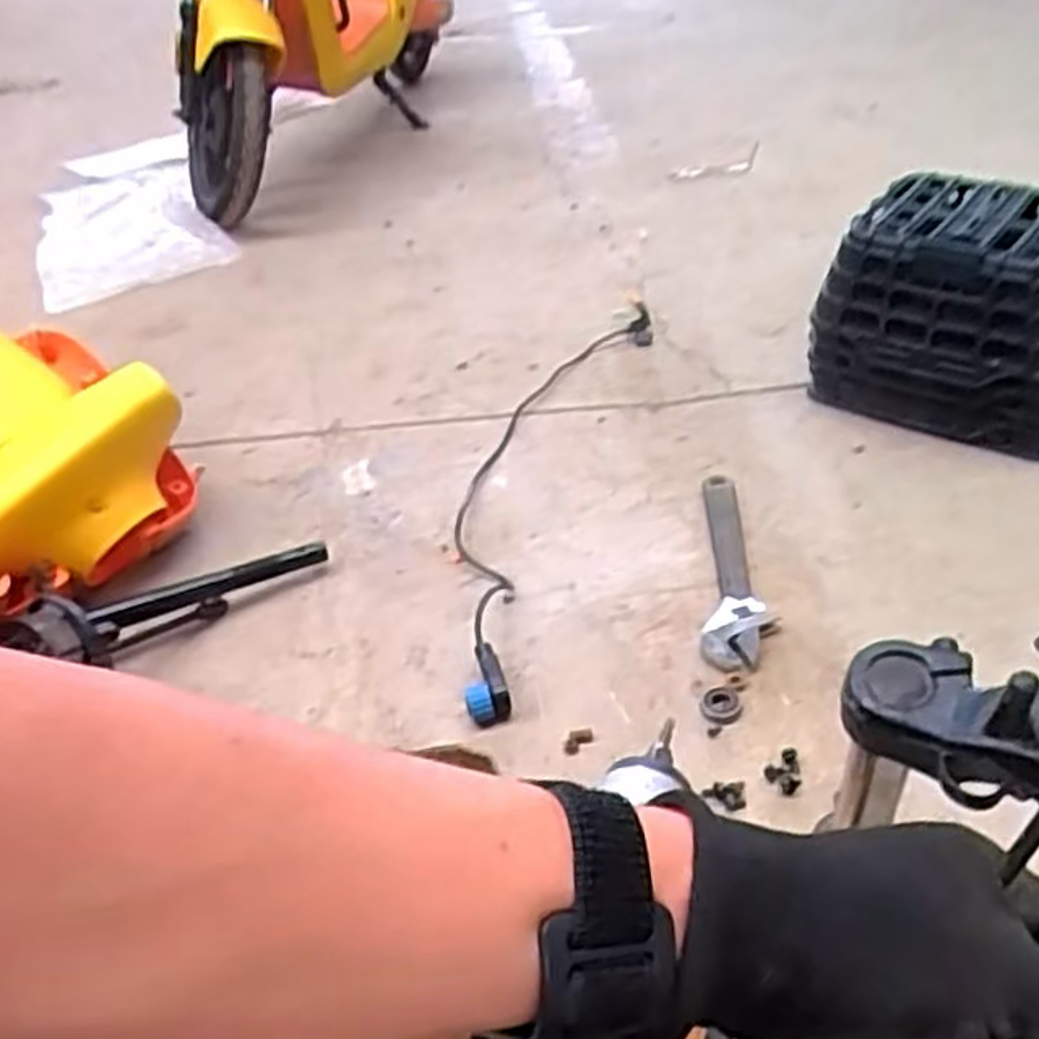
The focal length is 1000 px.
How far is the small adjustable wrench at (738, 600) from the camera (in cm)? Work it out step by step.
Edge pixels: (730, 478), (729, 673)
Actual size across the view ≈ 19.5 cm
Size in the image = √((730 - 729)² + (673 - 478)²) = 195 px
Distance from the camera = focal length · actual size / size in the image = 1000 · 19.5 / 195 = 100.0 cm
